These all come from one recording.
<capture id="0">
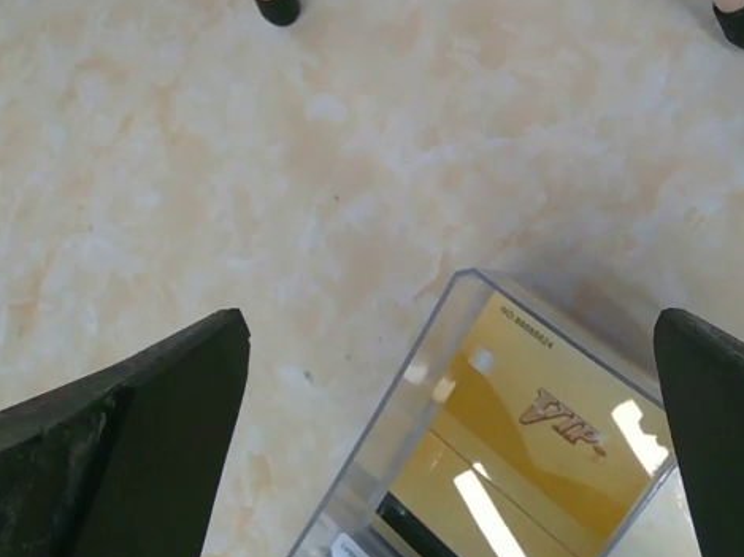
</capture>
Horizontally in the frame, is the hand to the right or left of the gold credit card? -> Left
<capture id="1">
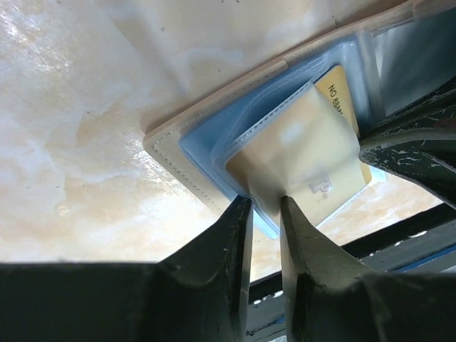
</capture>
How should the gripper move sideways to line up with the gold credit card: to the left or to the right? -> Right
